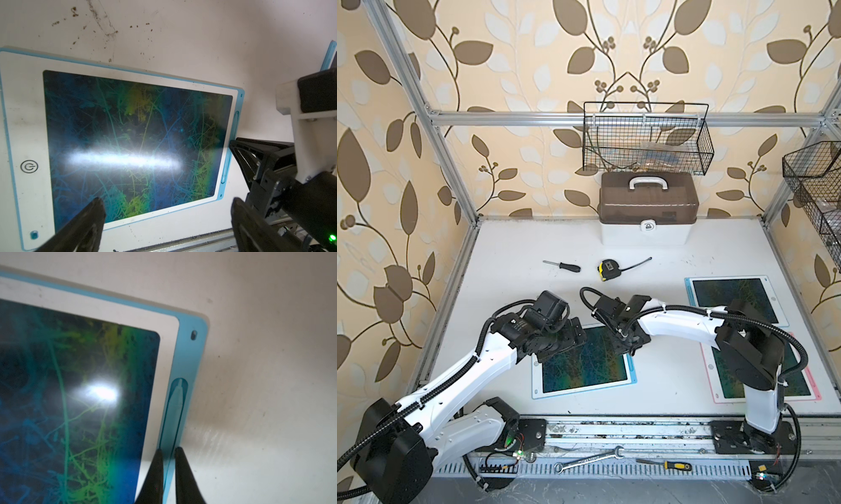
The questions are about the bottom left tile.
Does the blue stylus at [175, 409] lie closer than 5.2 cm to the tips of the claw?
Yep.
